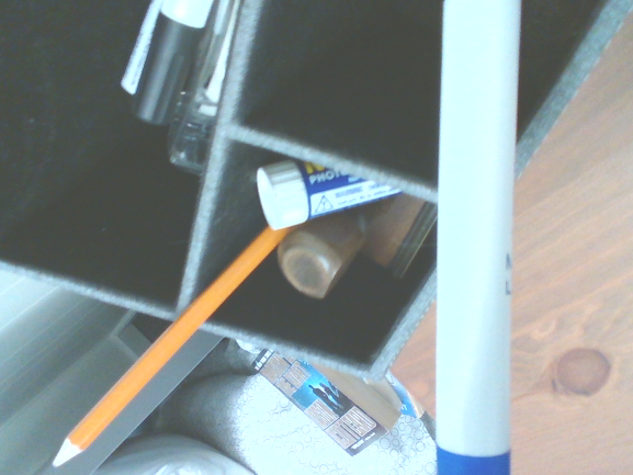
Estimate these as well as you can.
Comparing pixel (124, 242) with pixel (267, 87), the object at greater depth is pixel (124, 242).
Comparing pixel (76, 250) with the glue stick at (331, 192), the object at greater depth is pixel (76, 250).
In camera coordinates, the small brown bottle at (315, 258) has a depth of 21.4 cm.
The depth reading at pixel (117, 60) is 23.5 cm.
